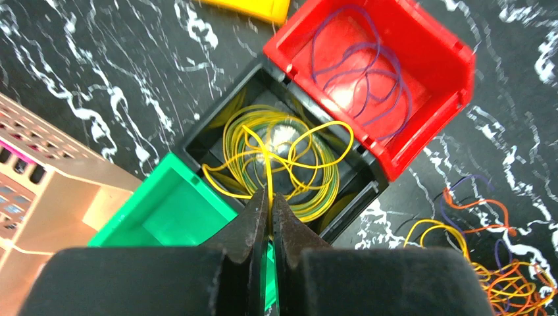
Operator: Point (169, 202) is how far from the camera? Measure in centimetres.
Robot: 33.5 cm.
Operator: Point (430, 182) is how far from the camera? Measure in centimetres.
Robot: 32.4 cm.
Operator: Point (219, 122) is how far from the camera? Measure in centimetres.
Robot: 28.2 cm.
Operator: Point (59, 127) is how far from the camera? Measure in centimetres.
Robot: 34.3 cm.
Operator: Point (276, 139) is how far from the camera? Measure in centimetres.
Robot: 32.5 cm.
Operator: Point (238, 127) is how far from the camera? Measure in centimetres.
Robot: 31.3 cm.
